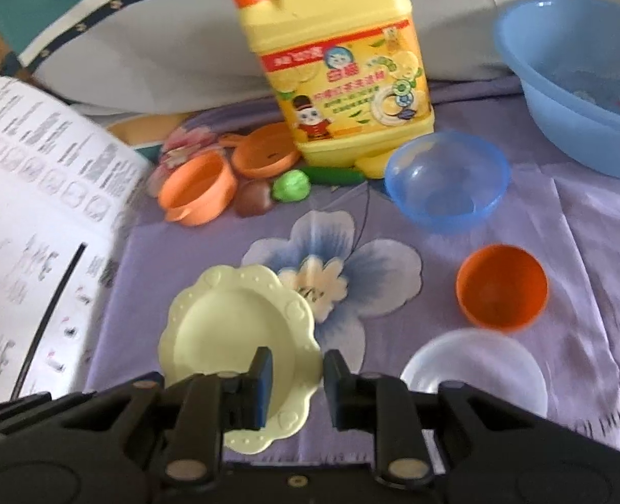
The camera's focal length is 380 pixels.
Operator: What's the distance from my viewpoint to the small blue bowl at 445,179?
Options: 33.8 cm | 3.8 cm | 7.9 cm | 16.3 cm
Robot: 33.8 cm
Operator: Calculate the distance from the pale yellow scalloped plate at 231,322 to the small blue bowl at 445,179.
Options: 6.5 cm | 16.1 cm | 25.3 cm | 10.2 cm
Robot: 25.3 cm
Operator: What is the depth value of the orange bowl at 500,287?
Options: 8.2 cm | 4.7 cm | 14.4 cm | 25.3 cm
Robot: 25.3 cm
